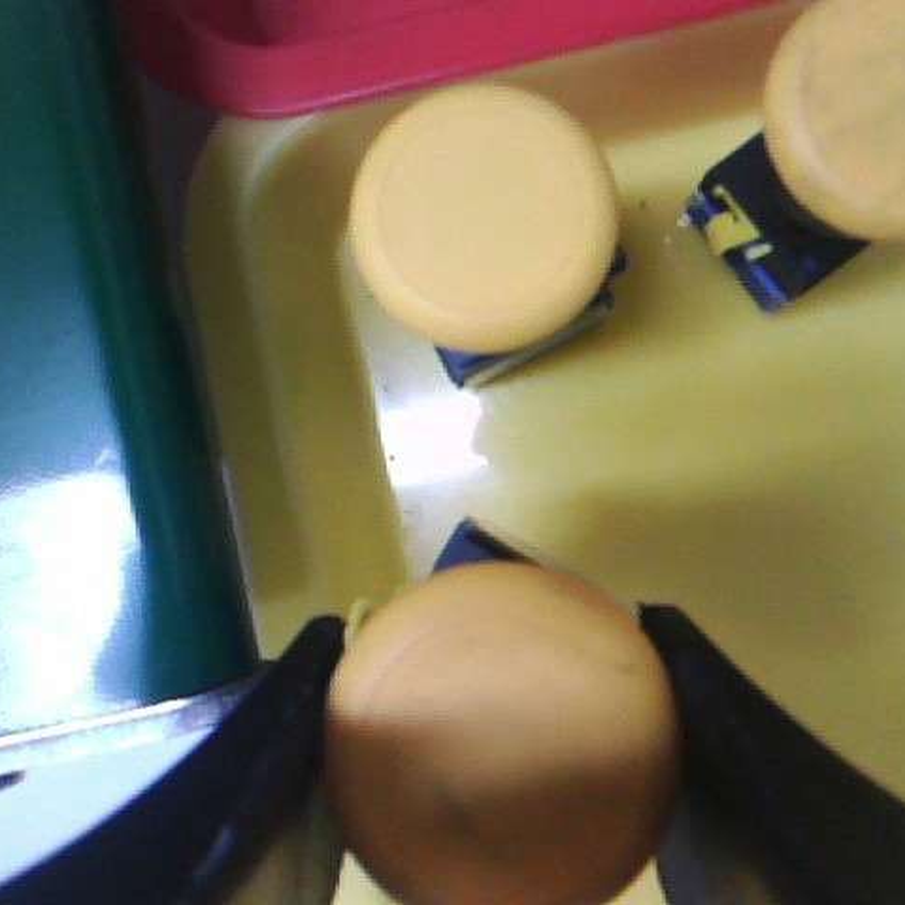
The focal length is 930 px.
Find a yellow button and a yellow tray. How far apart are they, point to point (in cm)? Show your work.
Yellow button: at (483, 193), depth ≈ 13.0 cm
Yellow tray: at (853, 476), depth ≈ 20.2 cm
Offset in the image plane ≈ 9.1 cm
Depth offset = 20.2 - 13.0 = 7.2 cm
Straight-line distance = √(offset in the image plane² + depth offset²) = √(9.1² + 7.2²) = 11.6 cm
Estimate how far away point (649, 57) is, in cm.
18.4
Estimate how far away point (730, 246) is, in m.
0.169
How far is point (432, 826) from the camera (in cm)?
8.8
